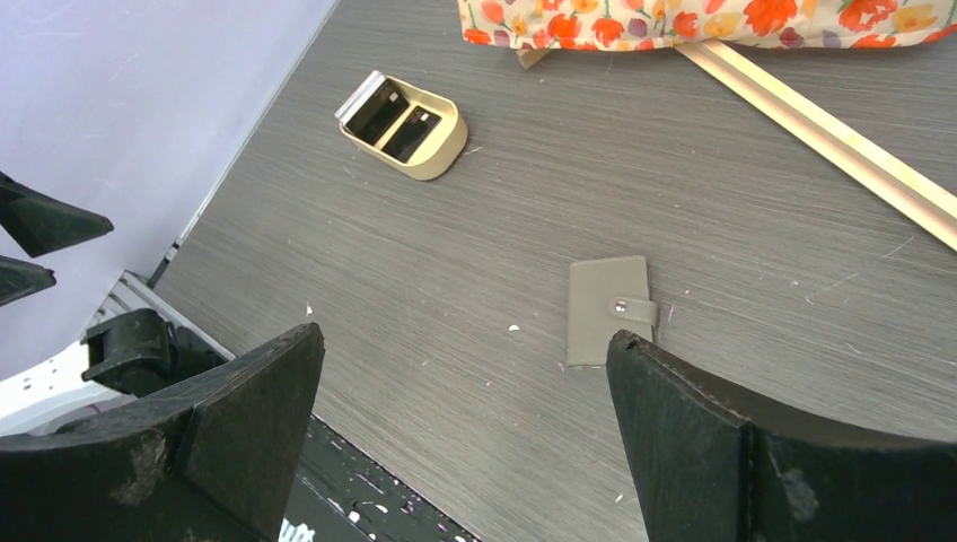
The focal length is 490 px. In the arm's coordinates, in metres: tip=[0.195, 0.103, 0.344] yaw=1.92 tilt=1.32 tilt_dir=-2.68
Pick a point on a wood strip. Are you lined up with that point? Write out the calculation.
Wood strip: at (892, 180)
Going straight down, the gripper lands at: (612, 441)
Error right in the picture ≈ 0.247 m
Error up in the picture ≈ 0.184 m
Picture right, in the arm's axes = (cos(yaw), sin(yaw)) = (cos(1.92), sin(1.92)) = (-0.342, 0.940)
Picture up, in the arm's axes = (-sin(yaw), cos(yaw)) = (-0.940, -0.342)
Move = error right × picture right + error up × picture up = 0.247 × (-0.342, 0.940) + 0.184 × (-0.940, -0.342) = (-0.257, 0.169) m
Goal = tip + move = (0.195, 0.103) + (-0.257, 0.169) = (-0.062, 0.272) m
Length of the move = √((-0.257)² + 0.169²) = 0.308 m
Lined up (within 0.02 m)? 0.308 ≥ 0.02, so no
